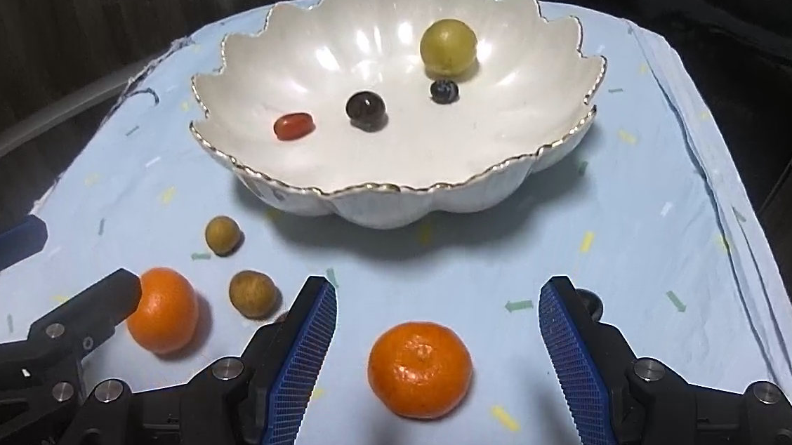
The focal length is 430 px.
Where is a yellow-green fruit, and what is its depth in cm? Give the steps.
Position in the image: (449, 46)
Edges: (420, 48), (477, 48)
Apparent size = 477 - 420 = 57 px
Actual size ≈ 4.7 cm
Distance from the camera = focal length * actual size / apparent size = 430 * 4.7 / 57 = 35.5 cm
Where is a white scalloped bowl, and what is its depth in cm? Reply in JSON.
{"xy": [522, 110], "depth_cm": 32.2}
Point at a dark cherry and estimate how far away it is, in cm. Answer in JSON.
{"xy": [366, 113], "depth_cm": 30.6}
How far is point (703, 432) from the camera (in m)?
0.06
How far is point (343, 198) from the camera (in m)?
0.19
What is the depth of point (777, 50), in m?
0.34
